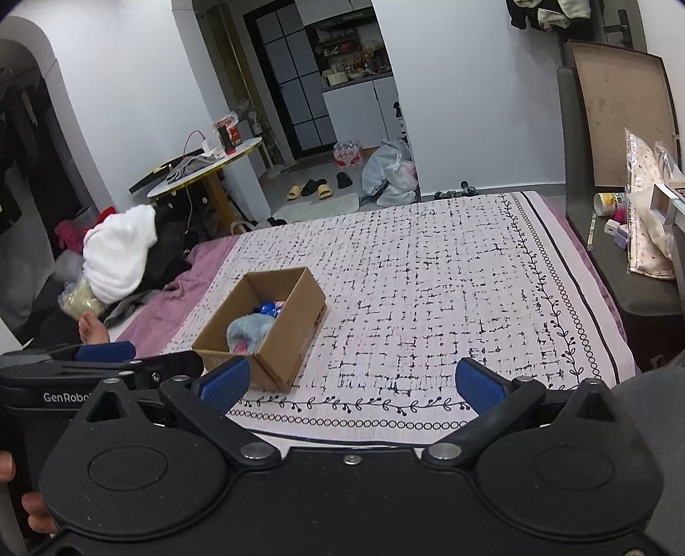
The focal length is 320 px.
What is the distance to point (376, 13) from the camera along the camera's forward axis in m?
1.161

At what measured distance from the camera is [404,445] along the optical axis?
1.174 feet

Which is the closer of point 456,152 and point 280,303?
point 280,303

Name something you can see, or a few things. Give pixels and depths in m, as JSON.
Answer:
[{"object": "white towel", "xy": [118, 257], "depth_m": 0.845}, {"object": "fluffy toy", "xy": [248, 332], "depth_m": 0.466}]

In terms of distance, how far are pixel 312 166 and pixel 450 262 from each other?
9.285ft

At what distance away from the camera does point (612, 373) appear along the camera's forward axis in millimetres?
306

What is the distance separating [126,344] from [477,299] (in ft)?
1.659

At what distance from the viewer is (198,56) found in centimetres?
151.3

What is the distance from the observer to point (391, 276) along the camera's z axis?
2.094 feet

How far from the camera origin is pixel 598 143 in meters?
0.580

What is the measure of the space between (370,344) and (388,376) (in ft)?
0.237

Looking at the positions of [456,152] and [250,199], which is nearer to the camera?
[456,152]

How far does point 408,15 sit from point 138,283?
164.8cm

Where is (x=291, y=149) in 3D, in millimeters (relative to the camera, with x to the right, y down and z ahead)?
(-705, -1560, 3472)

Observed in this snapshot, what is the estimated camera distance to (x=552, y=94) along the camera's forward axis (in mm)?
1207

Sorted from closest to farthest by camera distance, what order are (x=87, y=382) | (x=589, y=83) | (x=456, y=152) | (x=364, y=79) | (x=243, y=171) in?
(x=87, y=382) → (x=589, y=83) → (x=456, y=152) → (x=243, y=171) → (x=364, y=79)

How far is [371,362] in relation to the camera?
46.9 centimetres

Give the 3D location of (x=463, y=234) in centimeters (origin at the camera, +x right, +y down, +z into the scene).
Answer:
(25.0, -10.7, 68.0)
